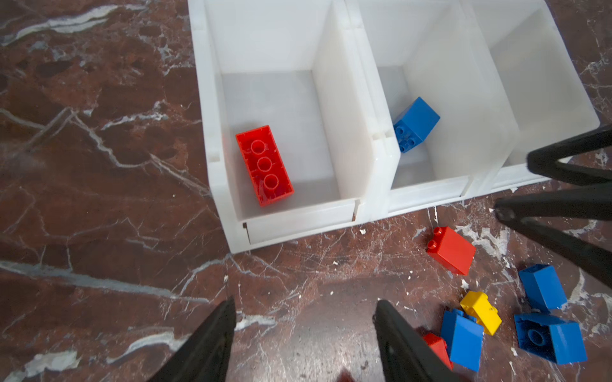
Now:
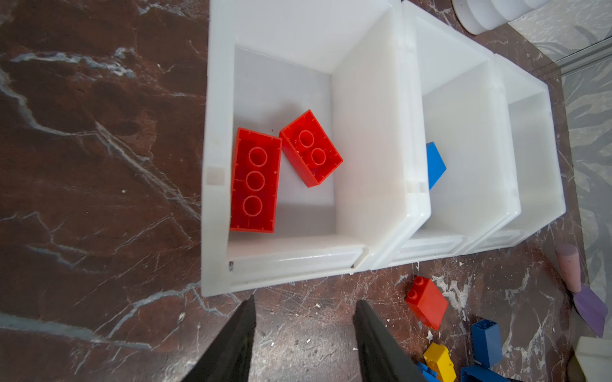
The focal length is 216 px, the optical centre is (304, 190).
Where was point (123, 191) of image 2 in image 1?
[173, 195]
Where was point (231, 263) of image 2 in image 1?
[245, 224]
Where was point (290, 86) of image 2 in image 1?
[278, 89]
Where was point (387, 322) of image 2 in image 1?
[410, 273]
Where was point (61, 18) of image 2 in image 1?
[122, 95]
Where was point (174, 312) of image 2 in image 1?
[220, 275]
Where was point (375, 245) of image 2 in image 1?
[363, 195]
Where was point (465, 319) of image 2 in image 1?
[508, 266]
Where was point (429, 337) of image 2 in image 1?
[464, 286]
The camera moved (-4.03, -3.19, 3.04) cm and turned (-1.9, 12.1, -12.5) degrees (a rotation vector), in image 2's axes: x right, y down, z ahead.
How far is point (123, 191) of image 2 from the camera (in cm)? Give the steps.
In image 1: (173, 195)
Lens distortion: small
With the camera's turn undone = (173, 195) rotated by (1.9, -12.1, 12.5) degrees = (104, 149)
Parallax in y = 149 - 191 = -42 px
Pixels from centre = 149 - 190 = -41 px
Depth = (focal length * move down - pixels from centre * move ahead) / parallax = (216 * (-3.19) - (-41) * 3.04) / (-42) = (-689.04 - (-124.64)) / (-42) = -564.4 / (-42) = 13.4 cm
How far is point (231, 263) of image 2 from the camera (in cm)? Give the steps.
In image 1: (245, 224)
Lens distortion: small
With the camera's turn undone = (245, 224) rotated by (1.9, -12.1, 12.5) degrees = (187, 199)
Parallax in y = 199 - 263 = -64 px
Pixels from centre = 199 - 190 = 9 px
Depth = (focal length * move down - pixels from centre * move ahead) / parallax = (216 * (-3.19) - 9 * 3.04) / (-64) = (-689.04 - 27.36) / (-64) = -716.4 / (-64) = 11.2 cm
